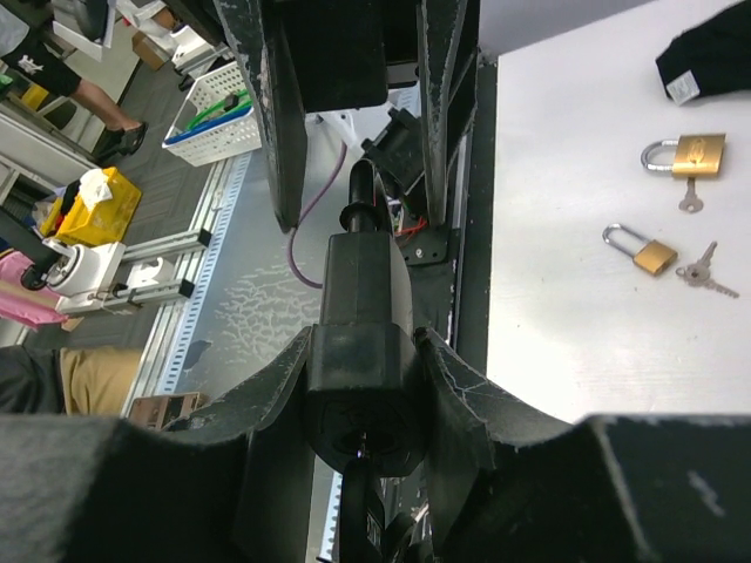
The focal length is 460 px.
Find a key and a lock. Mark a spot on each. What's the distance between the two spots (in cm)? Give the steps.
Key: at (689, 204), depth ≈ 45.6 cm
Lock: at (655, 257), depth ≈ 44.0 cm
Offset across the image ≈ 7.0 cm
Depth offset = 45.6 − 44.0 = 1.6 cm
Total distance = √(offset across the image² + depth offset²) = √(7.0² + 1.6²) = 7.2 cm
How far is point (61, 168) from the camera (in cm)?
322.3
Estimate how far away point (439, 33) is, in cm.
14.6
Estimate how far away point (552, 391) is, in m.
0.448
